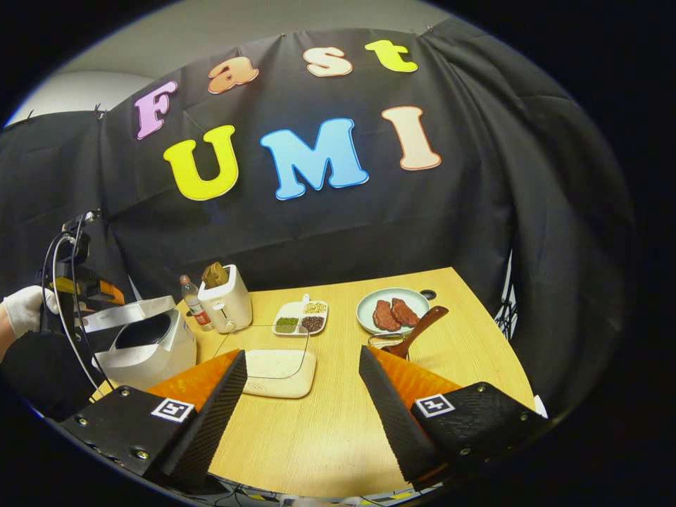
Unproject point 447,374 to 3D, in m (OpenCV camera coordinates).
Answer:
(0.239, 0.274, 0.365)

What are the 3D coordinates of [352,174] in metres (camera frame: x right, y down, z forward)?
(0.059, -0.317, 0.766)

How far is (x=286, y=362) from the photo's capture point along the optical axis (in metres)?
0.456

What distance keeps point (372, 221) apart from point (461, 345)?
1.844ft

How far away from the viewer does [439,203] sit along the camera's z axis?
31.07 inches

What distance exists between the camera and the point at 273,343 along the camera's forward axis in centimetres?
53.6

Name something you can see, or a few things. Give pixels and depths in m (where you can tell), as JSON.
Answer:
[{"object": "chopstick holder", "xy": [380, 343]}, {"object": "plate", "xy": [374, 301], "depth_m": 0.648}, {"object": "wooden table", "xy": [313, 436]}, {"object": "wooden spoon", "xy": [414, 330], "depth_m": 0.358}]

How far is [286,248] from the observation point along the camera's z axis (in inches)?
33.87

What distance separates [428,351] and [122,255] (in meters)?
1.397

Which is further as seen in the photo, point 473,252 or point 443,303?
point 473,252

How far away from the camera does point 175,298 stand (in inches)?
36.07

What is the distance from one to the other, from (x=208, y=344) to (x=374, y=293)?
528 mm

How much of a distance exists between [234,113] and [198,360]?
3.192 feet

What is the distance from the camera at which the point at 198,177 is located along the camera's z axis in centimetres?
71.6

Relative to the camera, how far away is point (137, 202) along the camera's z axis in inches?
28.19

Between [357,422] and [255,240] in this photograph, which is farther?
[255,240]

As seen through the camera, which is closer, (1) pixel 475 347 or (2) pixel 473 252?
(1) pixel 475 347

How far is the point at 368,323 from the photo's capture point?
56.0cm
